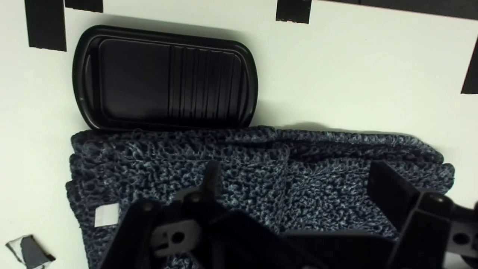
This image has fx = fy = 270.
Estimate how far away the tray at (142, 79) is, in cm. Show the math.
True span ≈ 26.4 cm
Edge pixels: (72, 77), (257, 77)
Span in pixels = 257 − 72 = 185 px
Depth = focal length × true span / span in pixels = 270 × 26.4 / 185 = 38.5 cm
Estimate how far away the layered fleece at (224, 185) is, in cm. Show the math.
True span ≈ 60.2 cm
Edge pixels: (69, 201), (449, 163)
Span in pixels = √((449 − 69)² + (201 − 163)²) = 382 px
Depth = focal length × true span / span in pixels = 270 × 60.2 / 382 = 42.5 cm
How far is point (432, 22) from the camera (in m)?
0.43
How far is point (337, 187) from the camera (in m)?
0.47
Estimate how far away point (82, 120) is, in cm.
43.9
